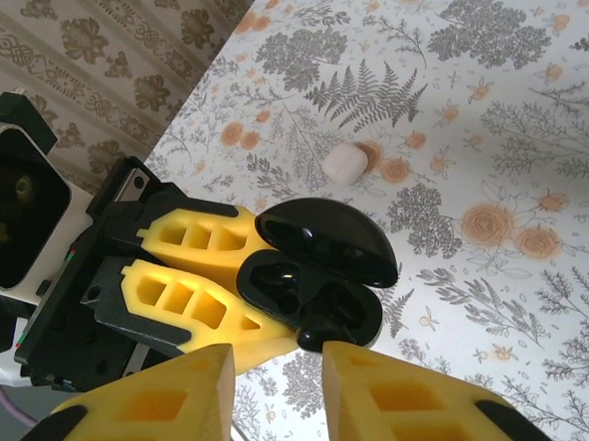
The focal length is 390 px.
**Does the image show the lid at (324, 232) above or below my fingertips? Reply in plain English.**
The lid at (324, 232) appears above the fingertips in the image.

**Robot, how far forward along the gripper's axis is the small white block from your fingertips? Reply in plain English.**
The approach-axis offset between the TCP and the small white block is 13.4 in.

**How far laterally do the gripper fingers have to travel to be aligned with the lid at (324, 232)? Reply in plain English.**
To line the gripper up with the lid at (324, 232), it needs to move 0.6 in right.

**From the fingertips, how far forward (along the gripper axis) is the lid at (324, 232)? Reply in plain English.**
The approach-axis offset between the TCP and the lid at (324, 232) is 1.2 in.

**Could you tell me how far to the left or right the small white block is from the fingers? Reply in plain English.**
The side-to-side move that centers the gripper on the small white block is 3.1 in right.

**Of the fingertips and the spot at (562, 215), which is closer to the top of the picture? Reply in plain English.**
The spot at (562, 215) is closer to the top edge than the fingertips.

